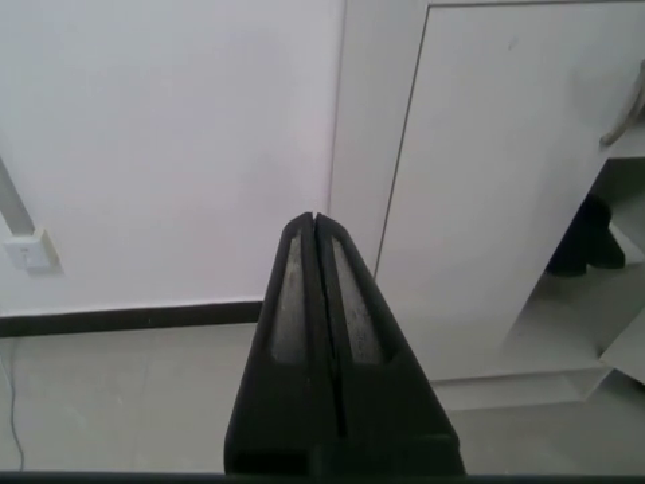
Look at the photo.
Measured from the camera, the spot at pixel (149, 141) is 61.3 cm away.
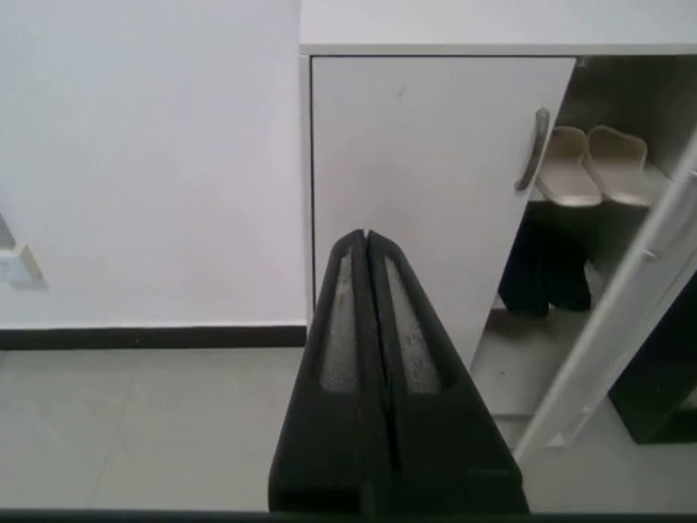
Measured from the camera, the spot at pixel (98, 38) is 57.1 cm away.
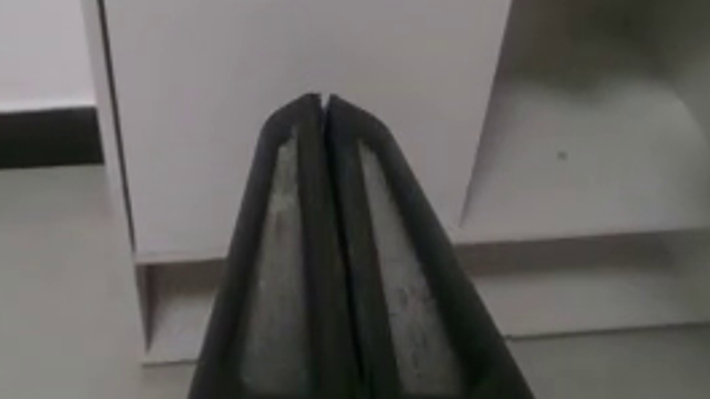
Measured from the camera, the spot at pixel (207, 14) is 43.2 cm away.
